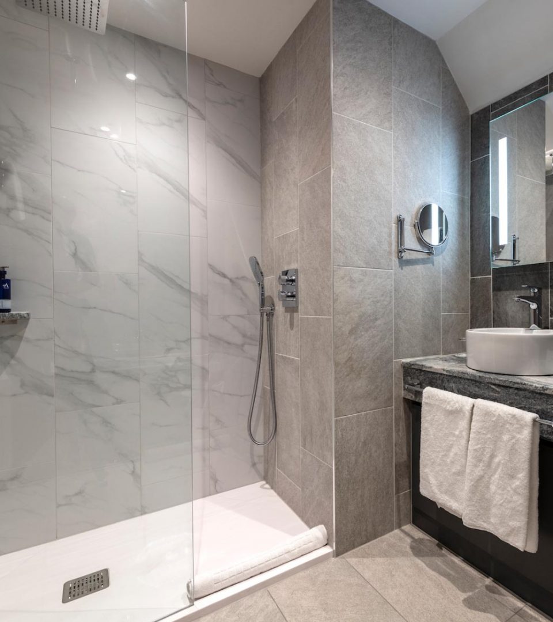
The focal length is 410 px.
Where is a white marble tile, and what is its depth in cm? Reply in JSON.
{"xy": [94, 204], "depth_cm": 156.0}
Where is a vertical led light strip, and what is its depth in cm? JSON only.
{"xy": [503, 189], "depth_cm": 201.6}
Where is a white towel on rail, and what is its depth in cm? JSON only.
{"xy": [504, 474], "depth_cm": 145.3}
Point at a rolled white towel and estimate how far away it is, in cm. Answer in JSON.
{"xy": [261, 562], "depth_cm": 166.7}
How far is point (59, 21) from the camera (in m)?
1.473
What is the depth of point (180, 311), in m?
1.659
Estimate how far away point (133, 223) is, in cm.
160.7
